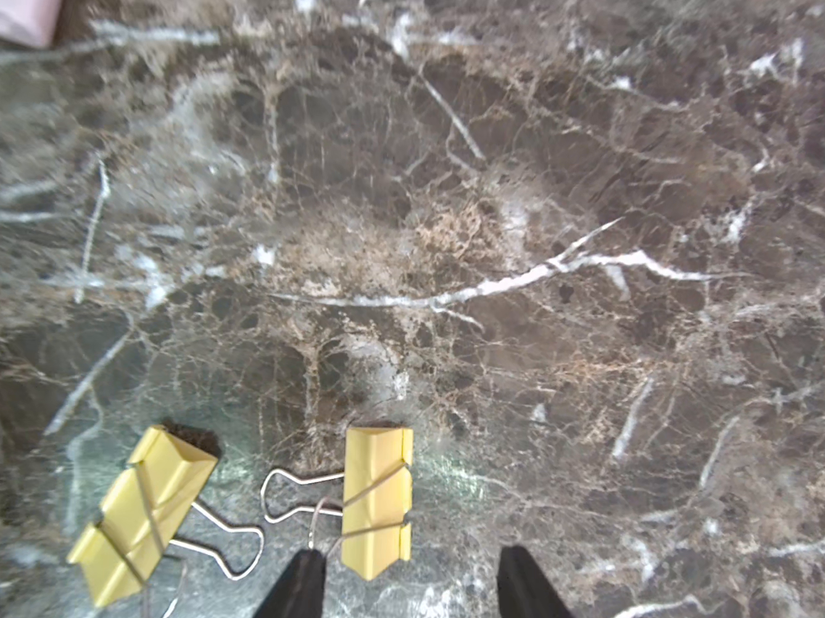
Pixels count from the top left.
### I need to know whether the yellow clip at (379, 451) is less than 10 centimeters from the hand's fingertips. (yes/no)
Yes

